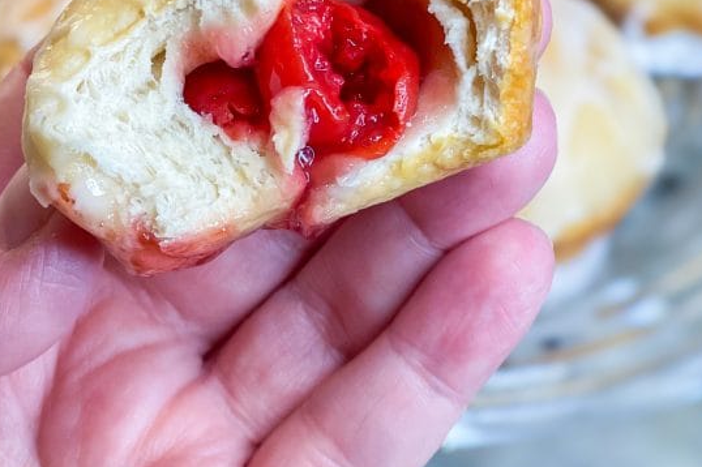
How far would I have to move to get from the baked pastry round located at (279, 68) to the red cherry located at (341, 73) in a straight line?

I'd say 8 mm.

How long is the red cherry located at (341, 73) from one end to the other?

Approximately 23 mm.

